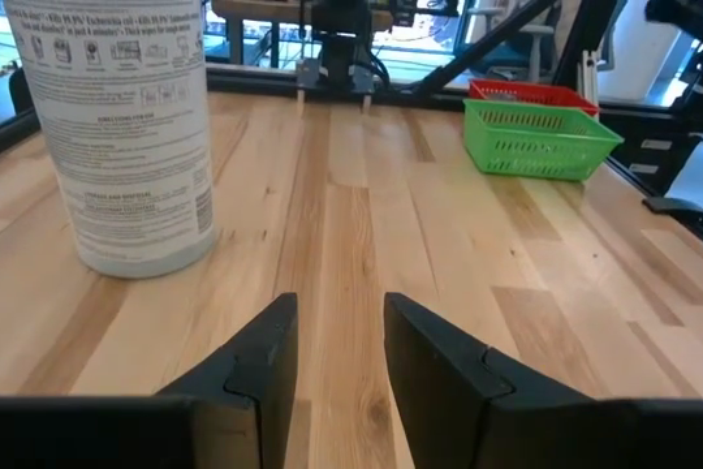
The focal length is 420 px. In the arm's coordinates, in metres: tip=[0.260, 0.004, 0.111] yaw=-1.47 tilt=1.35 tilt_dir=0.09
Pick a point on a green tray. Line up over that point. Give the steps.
Green tray: at (533, 141)
Spot straight below the gripper: below the picture
Gap right in the picture ≈ 0.240 m
Gap up in the picture ≈ 0.362 m
Picture right, in the arm's axes = (cos(yaw), sin(yaw)) = (cos(-1.47), sin(-1.47)) = (0.101, -0.995)
Picture up, in the arm's axes = (-sin(yaw), cos(yaw)) = (0.995, 0.101)
Move = gap right × picture right + gap up × picture up = 0.240 × (0.101, -0.995) + 0.362 × (0.995, 0.101) = (0.384, -0.202) m
New position = tip + move = (0.260, 0.004) + (0.384, -0.202) = (0.644, -0.198) m
Distance to move = √(0.384² + (-0.202)²) = 0.434 m
Lined up before moving (within 0.02 m)? 0.434 ≥ 0.02, so no
